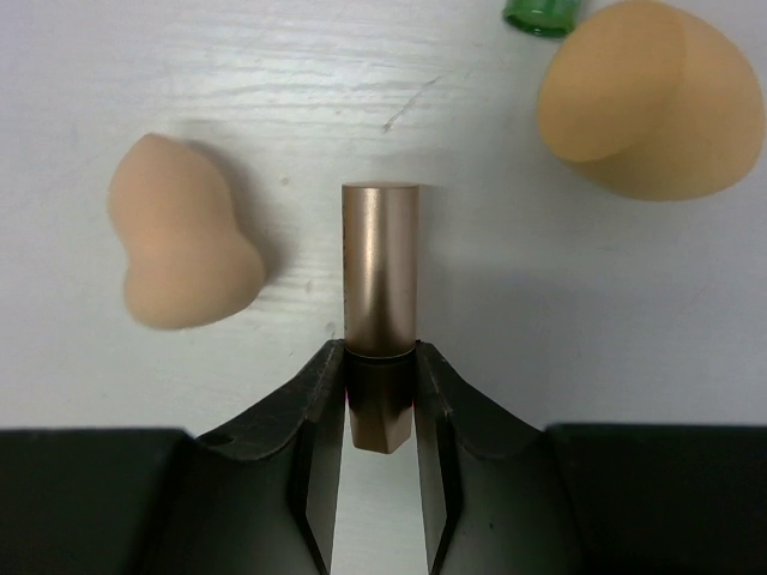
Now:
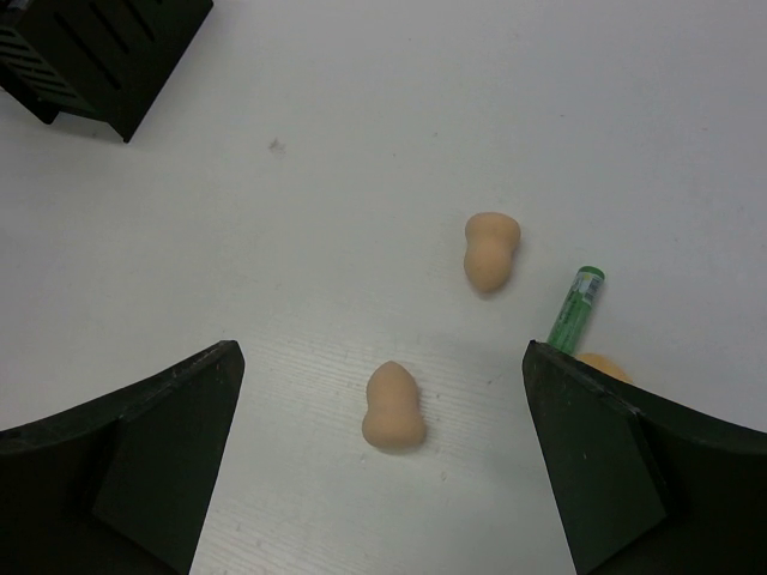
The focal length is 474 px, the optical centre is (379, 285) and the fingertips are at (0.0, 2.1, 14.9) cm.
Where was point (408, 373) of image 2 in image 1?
[203, 148]
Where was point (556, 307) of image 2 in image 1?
out of view
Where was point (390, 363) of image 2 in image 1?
[146, 142]
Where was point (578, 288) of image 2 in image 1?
out of view
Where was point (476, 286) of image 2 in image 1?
out of view
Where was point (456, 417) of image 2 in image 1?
[332, 214]
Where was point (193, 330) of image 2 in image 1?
out of view
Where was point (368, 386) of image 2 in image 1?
[112, 207]
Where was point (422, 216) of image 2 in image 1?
out of view
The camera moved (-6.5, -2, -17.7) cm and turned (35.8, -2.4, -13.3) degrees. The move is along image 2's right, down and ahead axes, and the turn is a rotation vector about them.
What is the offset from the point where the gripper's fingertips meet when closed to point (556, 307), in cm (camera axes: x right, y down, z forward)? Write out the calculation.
Same point in image 1: out of view, so can't triangulate
Depth ≈ 33.0 cm
Right of the camera = (x − centre x) × depth ÷ focal length = (556 − 379) × 33.0 ÷ 474 = 12.3 cm
Down from the camera = (y − centre y) × depth ÷ focal length = (307 − 285) × 33.0 ÷ 474 = 1.5 cm
From the fingertips = (right, down, depth) − fingertips = (12.3, 1.5, 33.0) − (0.0, 2.1, 14.9) = (12.3, -0.6, 18.1) cm
Between the fingers? no
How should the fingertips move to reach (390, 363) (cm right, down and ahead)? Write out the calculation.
Same point in image 1: (146, 142)
Lens distortion: small
Without the rotation = (146, 142) rotated by (-35.8, 2.4, 13.3) degrees = (178, 398)
Shift in x = 178 − 390 = -212 px
Pixels from centre = 178 − 379 = -201 px
Depth = (focal length × move right − pixels from centre × move ahead) ÷ shift = (474 × (-6.5) − (-201) × (-17.7)) ÷ (-212) = (-3081 − 3557.7) ÷ (-212) = -6638.7 ÷ (-212) = 31.3 cm
Right of the camera = (x − centre x) × depth ÷ focal length = (390 − 379) × 31.3 ÷ 474 = 0.7 cm
Down from the camera = (y − centre y) × depth ÷ focal length = (363 − 285) × 31.3 ÷ 474 = 5.2 cm
From the fingertips = (right, down, depth) − fingertips = (0.7, 5.2, 31.3) − (0.0, 2.1, 14.9) = (0.7, 3.1, 16.4) cm
Between the fingers? no
